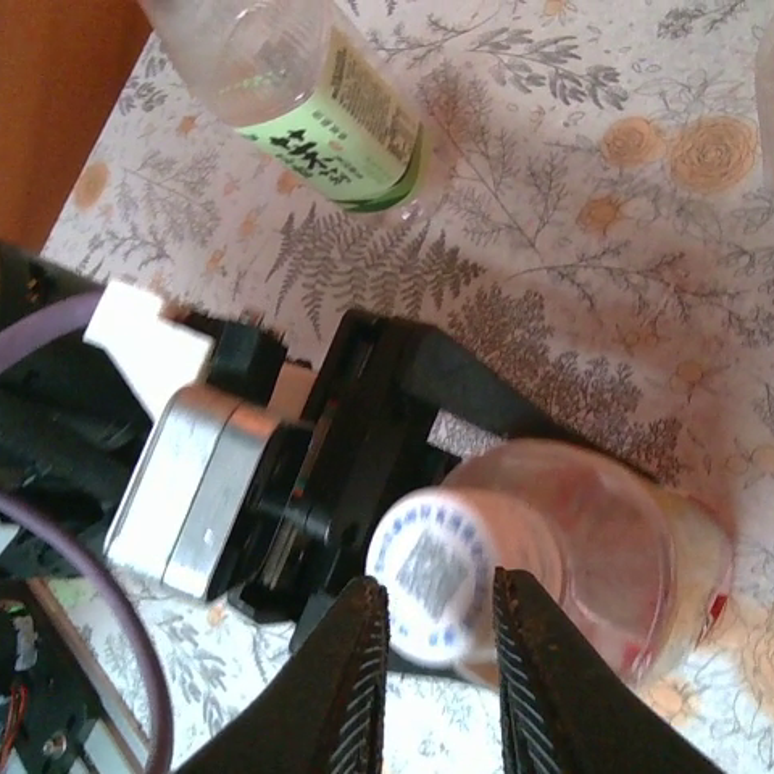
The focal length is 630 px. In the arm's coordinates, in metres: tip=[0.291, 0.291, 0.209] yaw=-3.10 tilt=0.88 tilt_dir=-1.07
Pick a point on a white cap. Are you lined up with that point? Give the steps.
White cap: at (429, 573)
Going straight down, the gripper lands at: (467, 601)
Gap right in the image ≈ -0.007 m
Gap up in the image ≈ 0.004 m
Image right, in the arm's axes = (cos(yaw), sin(yaw)) = (cos(-3.10), sin(-3.10)) = (-0.999, -0.042)
Image up, in the arm's axes = (-sin(yaw), cos(yaw)) = (0.042, -0.999)
Move = gap right * image right + gap up * image up = -0.007 * (-0.999, -0.042) + 0.004 * (0.042, -0.999) = (0.007, -0.004) m
Goal = tip + move = (0.291, 0.291) + (0.007, -0.004) = (0.298, 0.287) m
Length of the move = sqrt(0.007^2 + (-0.004)^2) = 0.008 m
Lined up (within 0.02 m)? 0.008 < 0.02, so yes
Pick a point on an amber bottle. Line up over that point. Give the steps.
Amber bottle: at (618, 565)
Going straight down, the gripper lands at: (467, 601)
Gap right in the image ≈ 0.016 m
Gap up in the image ≈ 0.005 m
Image right, in the arm's axes = (cos(yaw), sin(yaw)) = (cos(-3.10), sin(-3.10)) = (-0.999, -0.042)
Image up, in the arm's axes = (-sin(yaw), cos(yaw)) = (0.042, -0.999)
Move = gap right * image right + gap up * image up = 0.016 * (-0.999, -0.042) + 0.005 * (0.042, -0.999) = (-0.016, -0.006) m
Goal = tip + move = (0.291, 0.291) + (-0.016, -0.006) = (0.275, 0.285) m
Length of the move = sqrt((-0.016)^2 + (-0.006)^2) = 0.017 m
Lined up already (within 0.02 m)? 0.017 < 0.02, so yes
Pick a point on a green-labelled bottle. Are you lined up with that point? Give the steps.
Green-labelled bottle: at (320, 97)
Going straight down, the gripper lands at: (467, 601)
Gap right in the image ≈ -0.093 m
Gap up in the image ≈ 0.195 m
Image right, in the arm's axes = (cos(yaw), sin(yaw)) = (cos(-3.10), sin(-3.10)) = (-0.999, -0.042)
Image up, in the arm's axes = (-sin(yaw), cos(yaw)) = (0.042, -0.999)
Move = gap right * image right + gap up * image up = -0.093 * (-0.999, -0.042) + 0.195 * (0.042, -0.999) = (0.101, -0.191) m
Goal = tip + move = (0.291, 0.291) + (0.101, -0.191) = (0.392, 0.100) m
Length of the move = sqrt(0.101^2 + (-0.191)^2) = 0.216 m
Lined up (within 0.02 m)? 0.216 >= 0.02, so no
